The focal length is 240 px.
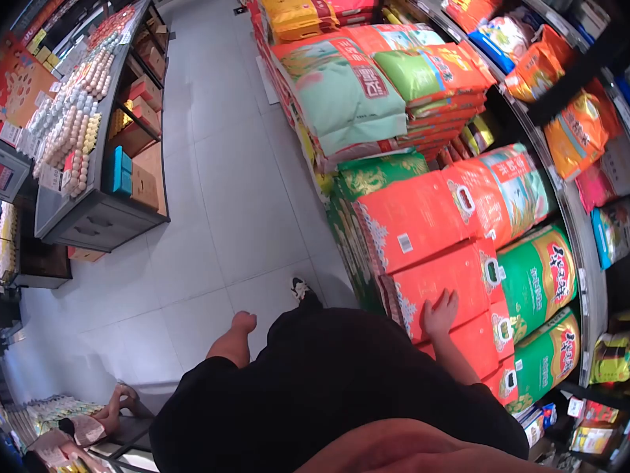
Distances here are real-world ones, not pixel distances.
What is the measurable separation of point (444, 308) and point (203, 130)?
2.198 metres

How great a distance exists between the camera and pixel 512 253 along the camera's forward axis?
0.675 m

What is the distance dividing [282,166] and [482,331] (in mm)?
1617

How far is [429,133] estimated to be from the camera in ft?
3.335

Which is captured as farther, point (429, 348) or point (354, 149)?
point (354, 149)

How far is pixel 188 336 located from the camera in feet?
5.057

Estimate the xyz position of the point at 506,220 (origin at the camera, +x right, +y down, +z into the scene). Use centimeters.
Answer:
(73.6, -6.2, 71.8)

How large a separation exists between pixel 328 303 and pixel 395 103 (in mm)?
1163

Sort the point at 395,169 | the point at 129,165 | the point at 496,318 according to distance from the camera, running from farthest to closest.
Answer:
the point at 129,165, the point at 395,169, the point at 496,318

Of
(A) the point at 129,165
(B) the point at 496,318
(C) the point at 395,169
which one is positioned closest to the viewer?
(B) the point at 496,318

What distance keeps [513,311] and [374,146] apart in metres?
0.898

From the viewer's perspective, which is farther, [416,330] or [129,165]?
[129,165]

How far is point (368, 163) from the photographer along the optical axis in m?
0.972

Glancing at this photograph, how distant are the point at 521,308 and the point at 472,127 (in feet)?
3.371

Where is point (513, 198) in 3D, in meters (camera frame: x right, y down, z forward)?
(0.773, -0.150, 0.704)

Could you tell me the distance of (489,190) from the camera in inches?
28.69

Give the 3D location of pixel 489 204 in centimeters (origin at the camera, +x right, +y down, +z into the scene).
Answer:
(65.2, -12.2, 73.1)

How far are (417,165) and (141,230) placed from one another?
6.633ft

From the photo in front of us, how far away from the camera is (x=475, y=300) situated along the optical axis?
0.675 meters

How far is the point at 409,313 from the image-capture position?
692 millimetres

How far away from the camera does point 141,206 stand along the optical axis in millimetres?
1473

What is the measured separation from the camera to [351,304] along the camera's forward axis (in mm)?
1474

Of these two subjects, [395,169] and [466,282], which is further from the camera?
[395,169]
